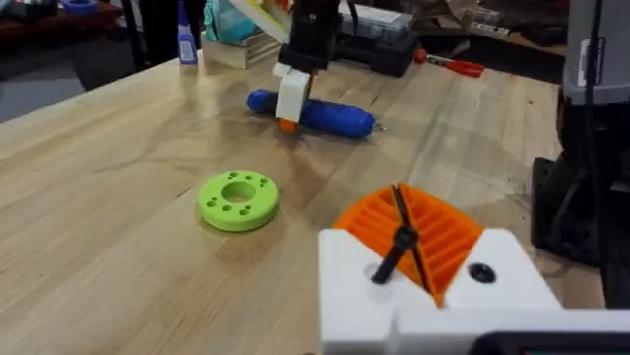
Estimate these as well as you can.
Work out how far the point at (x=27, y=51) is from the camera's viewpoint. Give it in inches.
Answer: 64.8 in
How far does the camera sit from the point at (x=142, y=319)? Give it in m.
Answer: 0.300 m
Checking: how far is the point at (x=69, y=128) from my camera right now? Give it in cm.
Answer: 52.1 cm
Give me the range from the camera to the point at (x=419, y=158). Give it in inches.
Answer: 21.0 in
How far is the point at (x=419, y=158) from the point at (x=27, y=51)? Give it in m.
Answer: 1.927 m
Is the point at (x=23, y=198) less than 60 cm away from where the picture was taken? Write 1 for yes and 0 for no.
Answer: 1
